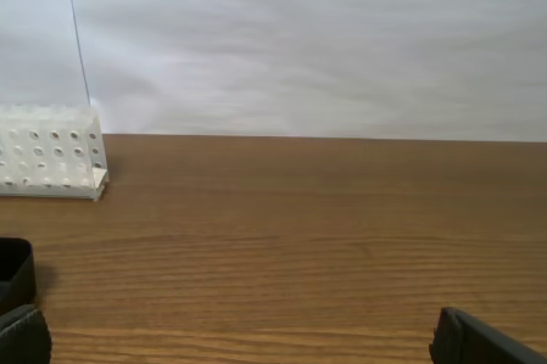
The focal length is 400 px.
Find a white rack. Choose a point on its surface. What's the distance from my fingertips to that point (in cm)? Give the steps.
Where the fingertips would meet: pixel (243, 327), depth ≈ 9.8 cm
White rack: pixel (6, 150), depth ≈ 43.1 cm
Forward = object depth - fingertip depth = 43.1 - 9.8 = 33.3 cm
Right of the fingertips ≈ -25.6 cm
Down from the fingertips ≈ -9.4 cm
Distance = sqrt(forward^2 + right^2 + down^2) = sqrt(33.3^2 + (-25.6)^2 + (-9.4)^2) = 43.0 cm
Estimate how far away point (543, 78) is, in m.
0.575
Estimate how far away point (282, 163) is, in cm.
54.9
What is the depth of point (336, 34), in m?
0.542
